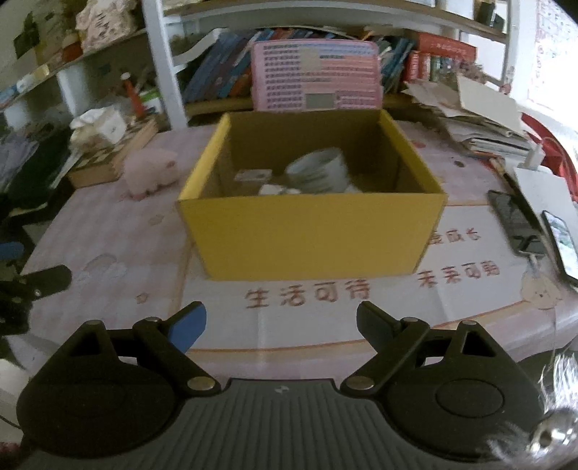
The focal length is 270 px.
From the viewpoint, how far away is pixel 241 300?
0.283 m

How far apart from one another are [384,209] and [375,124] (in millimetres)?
212

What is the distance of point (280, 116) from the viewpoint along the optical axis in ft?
1.186

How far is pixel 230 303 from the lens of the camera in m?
0.281

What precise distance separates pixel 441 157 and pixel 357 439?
57.6cm

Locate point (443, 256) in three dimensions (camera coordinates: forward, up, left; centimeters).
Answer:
(30.1, -1.9, -20.9)

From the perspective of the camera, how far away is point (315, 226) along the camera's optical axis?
0.234 metres

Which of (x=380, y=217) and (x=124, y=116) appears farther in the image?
(x=124, y=116)

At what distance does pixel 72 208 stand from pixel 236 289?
1.428ft

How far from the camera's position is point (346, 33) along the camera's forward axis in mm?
562

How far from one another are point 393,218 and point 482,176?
1.256 ft

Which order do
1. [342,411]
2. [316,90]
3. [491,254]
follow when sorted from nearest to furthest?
[342,411]
[491,254]
[316,90]

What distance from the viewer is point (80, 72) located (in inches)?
23.77

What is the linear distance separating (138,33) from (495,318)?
93.0 centimetres

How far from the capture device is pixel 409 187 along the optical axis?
0.276 meters

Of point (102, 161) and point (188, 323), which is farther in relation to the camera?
point (102, 161)

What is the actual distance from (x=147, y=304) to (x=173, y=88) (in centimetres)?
54.5

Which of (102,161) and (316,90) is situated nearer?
(102,161)

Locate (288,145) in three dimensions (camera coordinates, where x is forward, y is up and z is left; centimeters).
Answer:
(39.6, 14.7, -1.2)

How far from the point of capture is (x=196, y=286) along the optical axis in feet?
0.981

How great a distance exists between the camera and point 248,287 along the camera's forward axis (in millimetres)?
294

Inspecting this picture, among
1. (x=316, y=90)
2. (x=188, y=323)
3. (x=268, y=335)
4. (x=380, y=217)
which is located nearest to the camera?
(x=188, y=323)

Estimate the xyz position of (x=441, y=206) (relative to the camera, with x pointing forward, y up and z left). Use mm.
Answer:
(210, 32, -145)
